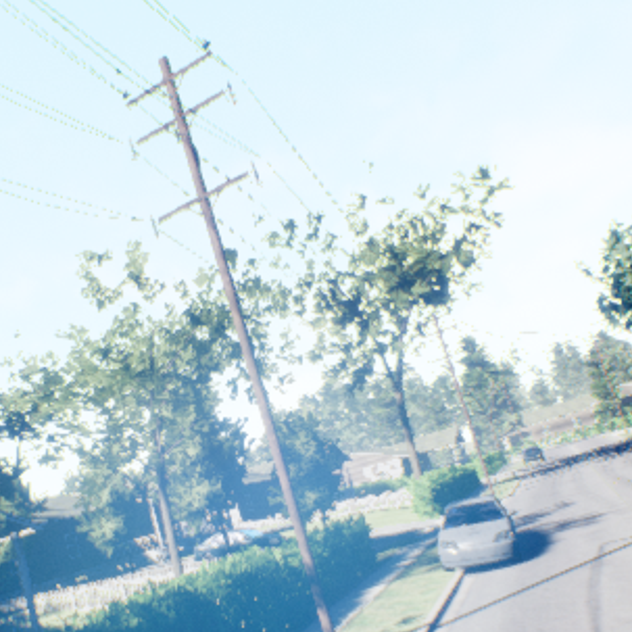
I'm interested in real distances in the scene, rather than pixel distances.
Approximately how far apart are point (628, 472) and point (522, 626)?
24239 mm

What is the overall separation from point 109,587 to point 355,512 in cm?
2746

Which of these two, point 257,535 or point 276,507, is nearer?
point 257,535

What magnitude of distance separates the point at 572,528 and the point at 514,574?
17.6 feet

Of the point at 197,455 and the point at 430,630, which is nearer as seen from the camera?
the point at 430,630

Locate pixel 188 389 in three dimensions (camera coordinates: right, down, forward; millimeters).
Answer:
(-4259, 2530, 21549)

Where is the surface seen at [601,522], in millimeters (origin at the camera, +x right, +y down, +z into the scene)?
(8085, 6090, 19538)

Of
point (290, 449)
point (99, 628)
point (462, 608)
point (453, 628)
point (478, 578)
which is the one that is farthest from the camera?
point (290, 449)

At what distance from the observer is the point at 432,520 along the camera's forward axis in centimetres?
3471

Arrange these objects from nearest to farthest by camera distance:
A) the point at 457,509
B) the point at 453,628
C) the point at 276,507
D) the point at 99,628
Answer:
1. the point at 99,628
2. the point at 453,628
3. the point at 457,509
4. the point at 276,507

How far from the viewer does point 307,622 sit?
15.1m

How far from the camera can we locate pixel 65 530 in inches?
1532

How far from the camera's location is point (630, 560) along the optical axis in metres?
13.7

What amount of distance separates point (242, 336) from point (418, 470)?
37.7m

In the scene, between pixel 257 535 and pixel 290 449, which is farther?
pixel 257 535

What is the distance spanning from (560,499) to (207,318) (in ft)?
59.1

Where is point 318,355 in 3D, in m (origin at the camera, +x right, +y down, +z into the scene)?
(-0.07, 3.07, 45.93)

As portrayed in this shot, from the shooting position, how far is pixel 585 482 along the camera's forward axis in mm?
32967

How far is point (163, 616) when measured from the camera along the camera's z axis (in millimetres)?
10211

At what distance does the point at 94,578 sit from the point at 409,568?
81.7 ft

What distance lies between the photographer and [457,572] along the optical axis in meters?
16.8

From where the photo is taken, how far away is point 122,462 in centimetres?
1739

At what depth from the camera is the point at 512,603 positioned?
41.0 ft
